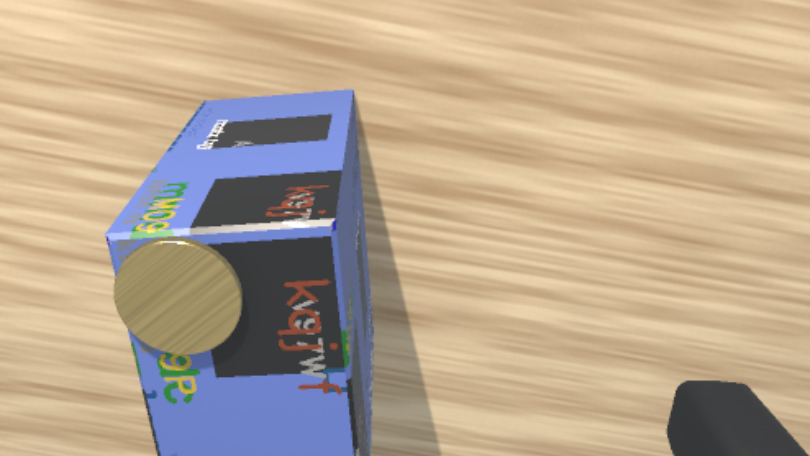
is the coin at [177, 296] on the gripper's right side
Answer yes or no. No.
How much further along its pointing direction must the tool tip go to reach the level of the box at [287, 348]? Use a full sentence. The approach-axis offset between the TCP and the box at [287, 348] is 1.5 in.
Is the separation between the surface at [238, 264] and the tool tip below 2 in? Answer yes or no. Yes.
Project the fingertip-to-coin at [177, 296] vector onto the approach axis: how long is it? Use a full sentence. The gripper's remaining advance to be level with the coin at [177, 296] is 1.5 in.
